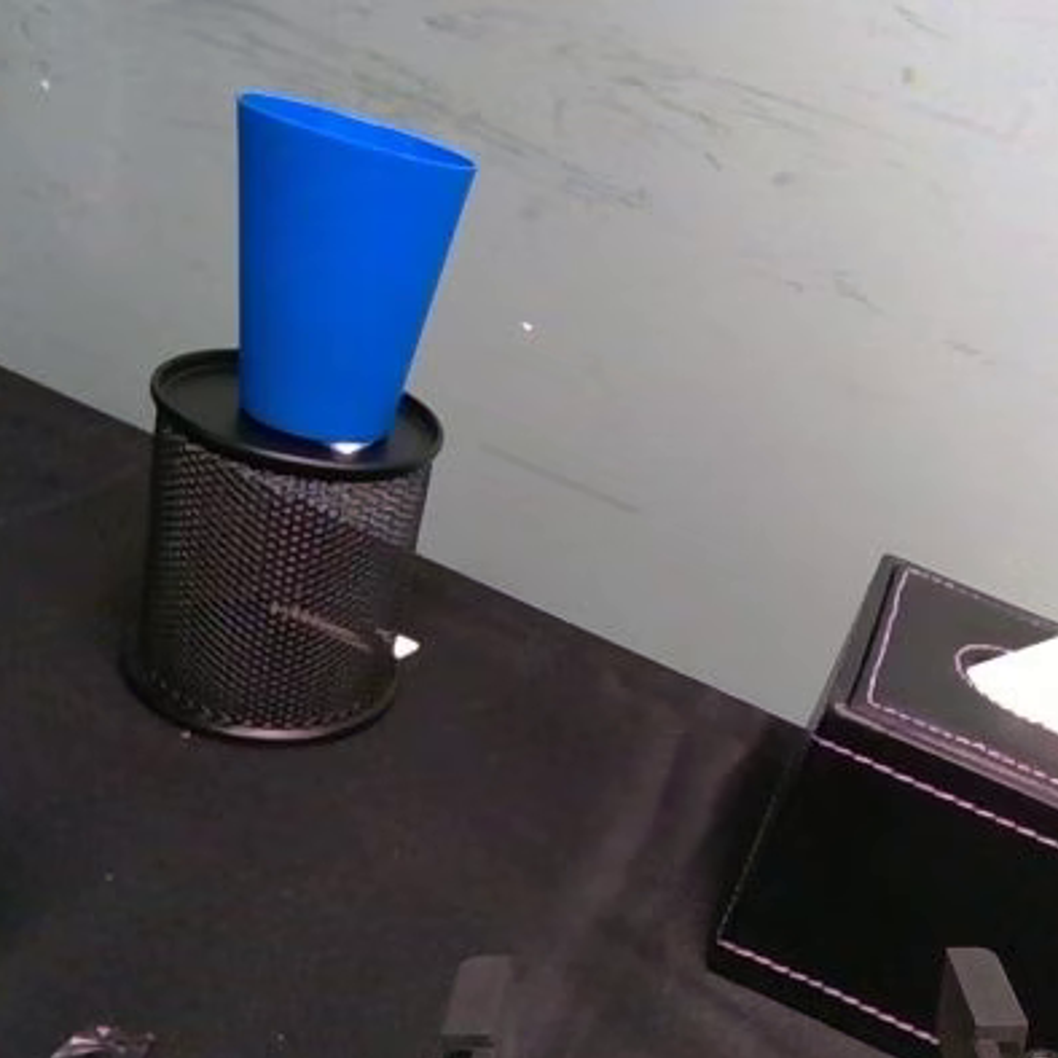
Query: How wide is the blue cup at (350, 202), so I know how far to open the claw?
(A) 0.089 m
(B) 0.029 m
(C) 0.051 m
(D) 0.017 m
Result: (C) 0.051 m
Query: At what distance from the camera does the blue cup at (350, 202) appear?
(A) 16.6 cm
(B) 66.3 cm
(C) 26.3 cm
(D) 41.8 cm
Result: (C) 26.3 cm
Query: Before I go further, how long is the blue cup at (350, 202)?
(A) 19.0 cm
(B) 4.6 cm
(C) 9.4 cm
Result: (C) 9.4 cm
